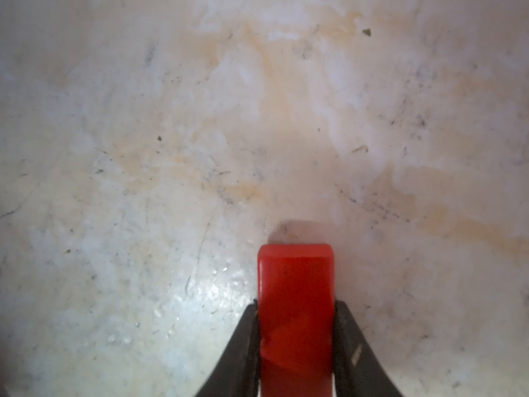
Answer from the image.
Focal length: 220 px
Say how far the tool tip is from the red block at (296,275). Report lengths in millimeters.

~25 millimeters

